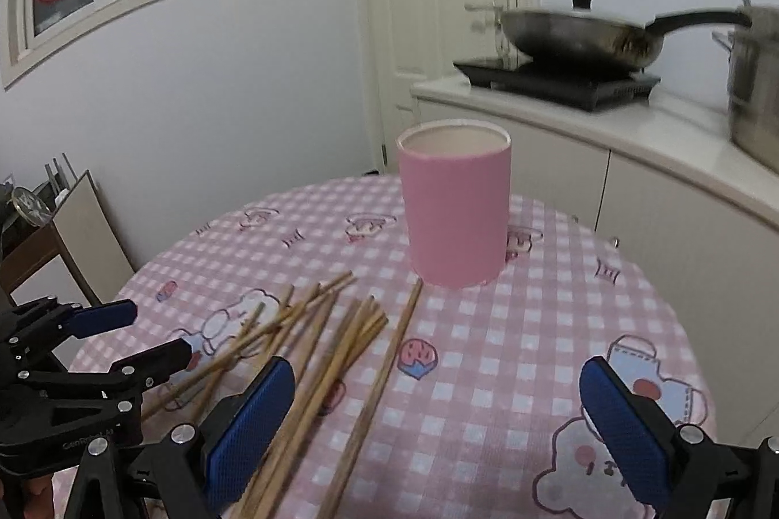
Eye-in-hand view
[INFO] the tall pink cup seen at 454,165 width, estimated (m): 0.073
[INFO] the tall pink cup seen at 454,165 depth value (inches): 8.3
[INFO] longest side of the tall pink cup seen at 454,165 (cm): 13.0
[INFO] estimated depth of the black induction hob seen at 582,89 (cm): 41.5
